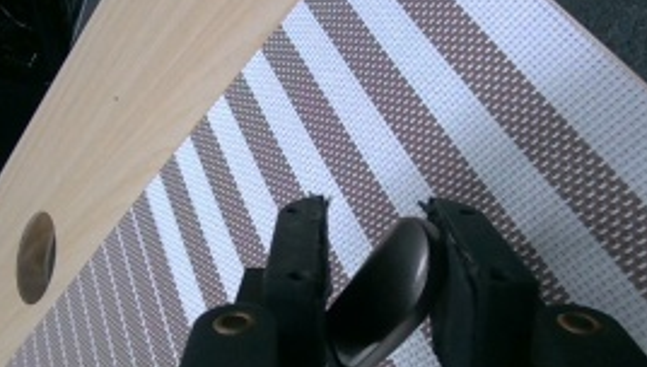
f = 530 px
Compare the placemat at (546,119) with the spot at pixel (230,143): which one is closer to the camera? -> the placemat at (546,119)
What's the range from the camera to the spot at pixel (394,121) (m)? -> about 0.145 metres
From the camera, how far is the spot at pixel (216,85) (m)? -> about 0.201 metres
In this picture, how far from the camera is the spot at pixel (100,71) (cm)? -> about 26.7 centimetres
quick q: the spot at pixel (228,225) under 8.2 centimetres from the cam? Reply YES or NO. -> NO
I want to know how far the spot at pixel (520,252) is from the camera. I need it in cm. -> about 11.6 centimetres
